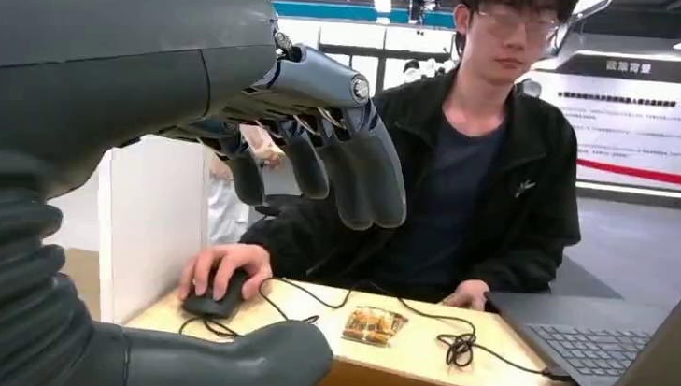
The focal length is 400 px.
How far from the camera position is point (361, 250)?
780 millimetres

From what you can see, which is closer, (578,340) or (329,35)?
(578,340)

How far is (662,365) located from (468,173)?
0.438 m

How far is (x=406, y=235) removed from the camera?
77.3cm

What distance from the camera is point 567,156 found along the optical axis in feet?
2.325

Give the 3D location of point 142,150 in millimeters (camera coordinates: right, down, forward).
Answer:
(-215, -46, 430)

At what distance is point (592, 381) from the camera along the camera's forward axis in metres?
0.396

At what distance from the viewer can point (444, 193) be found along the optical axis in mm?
737

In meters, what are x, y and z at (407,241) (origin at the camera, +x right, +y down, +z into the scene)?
(0.130, 0.094, 0.776)

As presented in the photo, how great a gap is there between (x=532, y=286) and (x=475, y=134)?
11.26 inches

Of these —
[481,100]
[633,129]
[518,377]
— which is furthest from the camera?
[633,129]

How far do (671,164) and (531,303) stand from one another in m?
5.400

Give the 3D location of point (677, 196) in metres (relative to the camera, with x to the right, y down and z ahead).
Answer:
(3.904, 0.044, 4.615)

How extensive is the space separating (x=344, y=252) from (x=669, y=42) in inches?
225.45

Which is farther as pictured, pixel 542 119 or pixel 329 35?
pixel 329 35

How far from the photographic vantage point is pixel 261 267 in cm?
53.8

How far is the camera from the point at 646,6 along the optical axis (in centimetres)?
466.8

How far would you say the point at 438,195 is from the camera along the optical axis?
74.0 centimetres

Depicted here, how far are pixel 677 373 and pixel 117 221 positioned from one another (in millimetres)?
529

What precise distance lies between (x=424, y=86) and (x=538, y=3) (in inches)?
9.87

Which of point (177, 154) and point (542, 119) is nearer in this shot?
point (177, 154)

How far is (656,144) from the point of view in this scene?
15.230 feet

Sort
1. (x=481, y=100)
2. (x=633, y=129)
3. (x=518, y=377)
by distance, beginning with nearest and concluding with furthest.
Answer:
(x=518, y=377)
(x=481, y=100)
(x=633, y=129)
